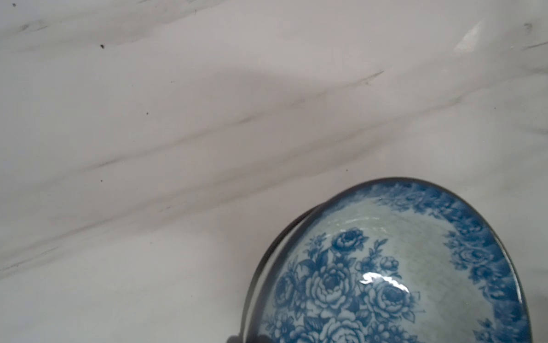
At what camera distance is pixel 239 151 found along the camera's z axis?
0.192m

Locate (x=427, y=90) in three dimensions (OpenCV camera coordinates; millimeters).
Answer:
(101, -50, 217)

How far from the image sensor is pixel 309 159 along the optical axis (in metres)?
0.196

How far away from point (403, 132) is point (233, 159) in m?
0.111

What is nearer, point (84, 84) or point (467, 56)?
point (84, 84)

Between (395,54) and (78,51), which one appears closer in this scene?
(78,51)

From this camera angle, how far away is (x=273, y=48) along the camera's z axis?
209 mm

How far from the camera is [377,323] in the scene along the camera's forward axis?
0.152 metres

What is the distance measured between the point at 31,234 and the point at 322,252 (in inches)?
6.41

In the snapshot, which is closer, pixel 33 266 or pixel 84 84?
pixel 33 266

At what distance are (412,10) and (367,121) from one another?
3.39 inches

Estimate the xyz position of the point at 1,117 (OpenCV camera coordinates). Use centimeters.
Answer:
(-16.6, -3.1, 17.7)

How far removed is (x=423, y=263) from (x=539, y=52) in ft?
0.601

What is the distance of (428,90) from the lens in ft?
0.711

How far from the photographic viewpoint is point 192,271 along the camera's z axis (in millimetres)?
173

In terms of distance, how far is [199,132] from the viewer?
191 millimetres

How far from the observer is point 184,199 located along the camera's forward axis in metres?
0.181

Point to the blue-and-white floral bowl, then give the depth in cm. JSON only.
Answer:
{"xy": [385, 317], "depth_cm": 15.3}
